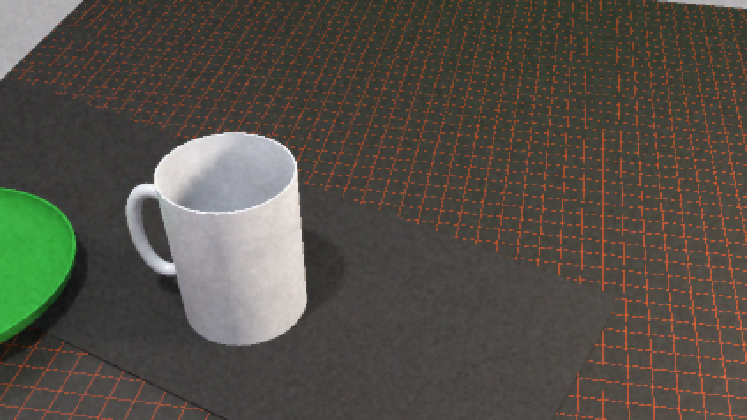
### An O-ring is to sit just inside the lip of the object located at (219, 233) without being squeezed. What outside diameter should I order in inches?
4 inches

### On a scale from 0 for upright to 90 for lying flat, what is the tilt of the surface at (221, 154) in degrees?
0°

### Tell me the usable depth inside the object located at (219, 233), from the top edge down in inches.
4 inches

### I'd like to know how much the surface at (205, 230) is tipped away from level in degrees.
89°

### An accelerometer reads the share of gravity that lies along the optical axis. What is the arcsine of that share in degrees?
38°

